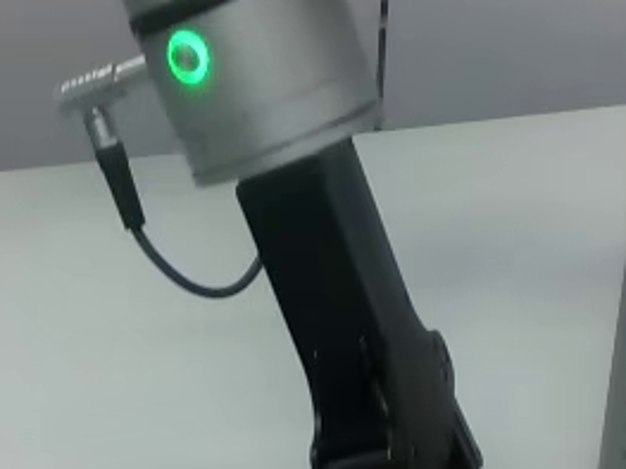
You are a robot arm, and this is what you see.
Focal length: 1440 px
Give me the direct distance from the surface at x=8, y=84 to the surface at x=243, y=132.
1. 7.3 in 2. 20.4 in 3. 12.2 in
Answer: 2
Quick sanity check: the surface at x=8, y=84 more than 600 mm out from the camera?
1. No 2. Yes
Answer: 2
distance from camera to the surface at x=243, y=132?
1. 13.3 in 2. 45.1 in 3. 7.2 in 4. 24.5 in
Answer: 1
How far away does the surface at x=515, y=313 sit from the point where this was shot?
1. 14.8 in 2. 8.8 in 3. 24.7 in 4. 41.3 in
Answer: 3
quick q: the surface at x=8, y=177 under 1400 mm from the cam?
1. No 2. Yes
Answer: 2
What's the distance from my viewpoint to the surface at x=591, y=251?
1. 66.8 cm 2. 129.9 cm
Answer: 1
